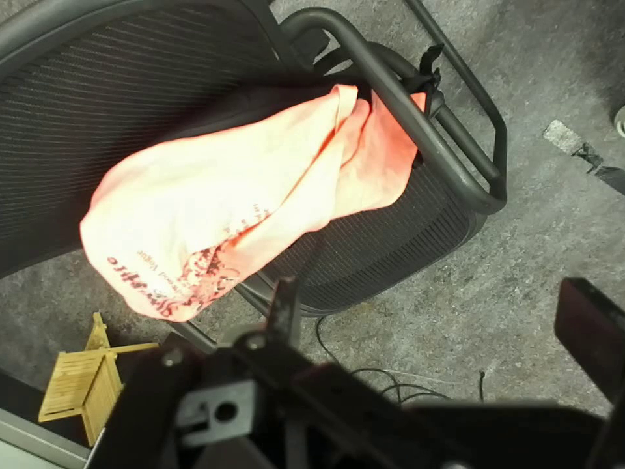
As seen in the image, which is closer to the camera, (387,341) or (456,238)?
(456,238)

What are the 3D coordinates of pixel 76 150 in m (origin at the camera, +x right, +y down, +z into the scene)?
(-0.236, -0.085, 0.491)

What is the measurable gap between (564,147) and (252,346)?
124.4 cm

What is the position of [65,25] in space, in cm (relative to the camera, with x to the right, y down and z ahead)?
(-16.1, -13.6, 31.9)

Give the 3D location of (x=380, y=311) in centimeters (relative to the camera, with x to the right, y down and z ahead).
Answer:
(22.2, 24.9, 154.5)

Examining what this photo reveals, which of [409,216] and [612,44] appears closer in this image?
[409,216]

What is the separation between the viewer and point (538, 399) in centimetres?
157.4

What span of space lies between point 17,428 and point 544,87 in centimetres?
268.6

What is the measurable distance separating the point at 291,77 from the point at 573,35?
31.82 inches

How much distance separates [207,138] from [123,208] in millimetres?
112

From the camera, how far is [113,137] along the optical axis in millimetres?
503

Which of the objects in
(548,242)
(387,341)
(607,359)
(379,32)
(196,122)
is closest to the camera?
(607,359)

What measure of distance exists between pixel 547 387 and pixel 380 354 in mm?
556

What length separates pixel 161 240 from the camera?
50.1 centimetres

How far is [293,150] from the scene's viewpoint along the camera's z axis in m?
0.483

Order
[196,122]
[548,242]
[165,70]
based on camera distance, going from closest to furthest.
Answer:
1. [165,70]
2. [196,122]
3. [548,242]

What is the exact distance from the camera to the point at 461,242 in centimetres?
89.2

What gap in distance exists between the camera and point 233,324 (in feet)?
5.919

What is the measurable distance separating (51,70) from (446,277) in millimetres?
1241

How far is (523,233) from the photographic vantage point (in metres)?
1.293

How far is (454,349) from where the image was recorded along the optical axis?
155.2cm

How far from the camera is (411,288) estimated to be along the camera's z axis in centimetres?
147.1

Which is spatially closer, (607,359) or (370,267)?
(607,359)
